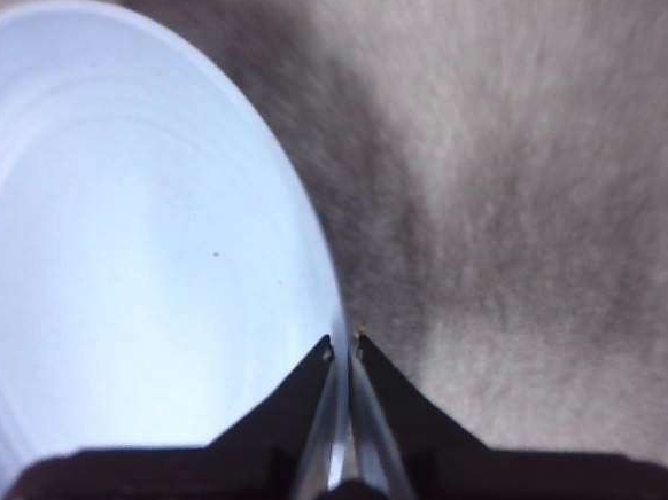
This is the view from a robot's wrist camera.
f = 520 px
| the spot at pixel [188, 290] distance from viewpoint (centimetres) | 17 |
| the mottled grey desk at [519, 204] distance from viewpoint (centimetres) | 14 |
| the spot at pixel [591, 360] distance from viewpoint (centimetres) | 13 |
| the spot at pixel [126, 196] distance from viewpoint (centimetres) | 17 |
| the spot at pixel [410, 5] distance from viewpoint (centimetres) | 14 |
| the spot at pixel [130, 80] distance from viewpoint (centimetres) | 16 |
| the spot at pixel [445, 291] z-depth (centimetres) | 15 |
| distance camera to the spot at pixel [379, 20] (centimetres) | 15 |
